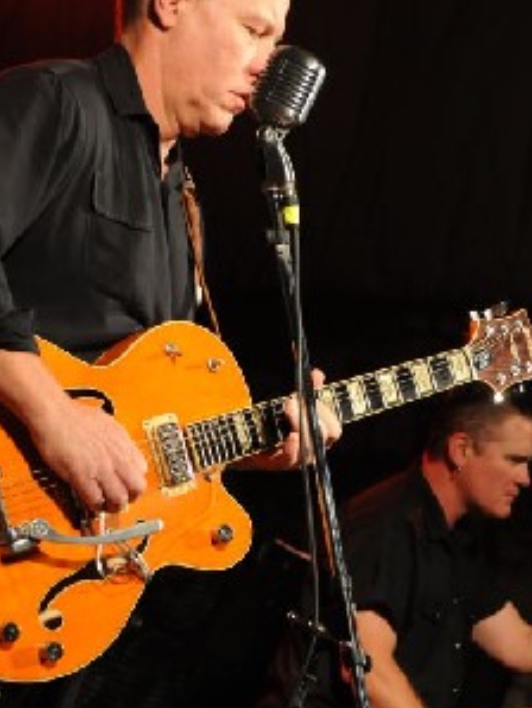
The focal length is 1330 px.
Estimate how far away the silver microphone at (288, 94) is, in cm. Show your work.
Edges: (299, 47), (258, 127)
Real size parallel to the image plane ≈ 16.3 cm
Apparent size = √((299 - 258)² + (127 - 47)²) = 90 px
Depth = focal length × real size / apparent size = 1330 × 16.3 / 90 = 240.9 cm
